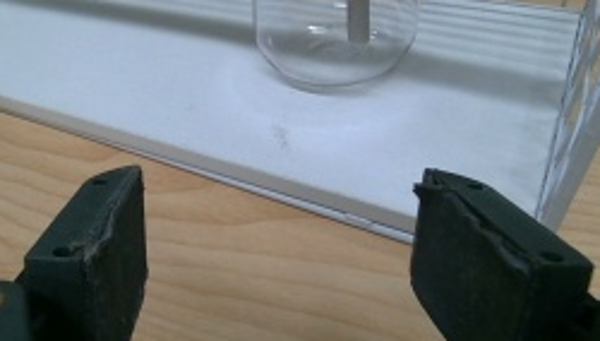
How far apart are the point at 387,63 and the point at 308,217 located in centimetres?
7.4

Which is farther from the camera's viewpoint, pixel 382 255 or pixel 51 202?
pixel 51 202

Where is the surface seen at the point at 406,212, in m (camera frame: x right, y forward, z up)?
(0.036, 0.184, -0.015)

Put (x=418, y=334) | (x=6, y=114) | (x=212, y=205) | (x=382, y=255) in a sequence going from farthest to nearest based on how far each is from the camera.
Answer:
(x=6, y=114) > (x=212, y=205) > (x=382, y=255) > (x=418, y=334)

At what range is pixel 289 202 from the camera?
0.681ft

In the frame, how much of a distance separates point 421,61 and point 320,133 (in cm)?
6.5

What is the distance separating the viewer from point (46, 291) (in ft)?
0.222

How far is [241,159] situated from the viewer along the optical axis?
0.206 meters

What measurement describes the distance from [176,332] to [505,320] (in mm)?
121

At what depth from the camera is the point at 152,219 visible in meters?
0.208

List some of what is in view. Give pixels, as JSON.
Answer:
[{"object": "clear glass beaker", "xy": [342, 1]}]

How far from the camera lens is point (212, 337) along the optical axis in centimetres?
17.0

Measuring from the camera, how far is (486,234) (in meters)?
0.085

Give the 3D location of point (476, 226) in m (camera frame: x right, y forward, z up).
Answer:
(0.028, 0.087, -0.009)

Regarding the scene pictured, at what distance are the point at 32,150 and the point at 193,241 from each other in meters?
0.107

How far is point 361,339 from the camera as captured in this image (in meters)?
0.168

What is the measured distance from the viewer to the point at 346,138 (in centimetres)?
21.1

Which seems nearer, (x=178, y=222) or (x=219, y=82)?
(x=178, y=222)
